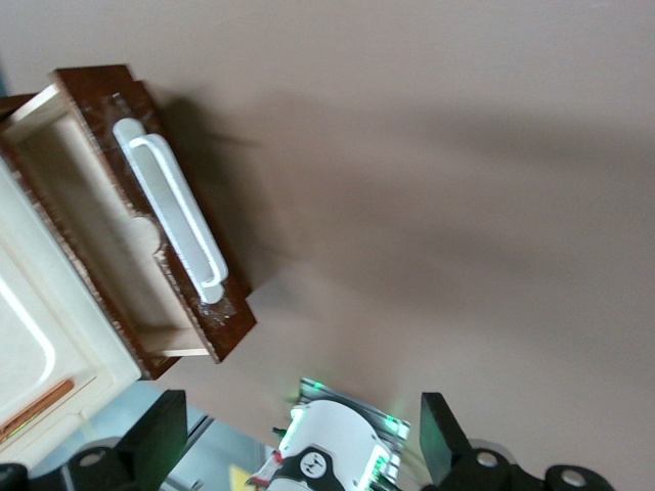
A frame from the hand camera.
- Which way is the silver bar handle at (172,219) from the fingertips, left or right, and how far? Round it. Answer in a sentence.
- The side offset from the fingertips to the silver bar handle at (172,219) works out to 6 inches to the left.
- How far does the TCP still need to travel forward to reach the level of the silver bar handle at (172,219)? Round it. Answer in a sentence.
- The approach-axis offset between the TCP and the silver bar handle at (172,219) is 10 inches.
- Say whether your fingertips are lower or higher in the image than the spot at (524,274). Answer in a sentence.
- In the image, the fingertips appear lower than the spot at (524,274).
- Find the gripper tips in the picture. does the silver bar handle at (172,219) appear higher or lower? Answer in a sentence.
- The silver bar handle at (172,219) is higher in the picture.
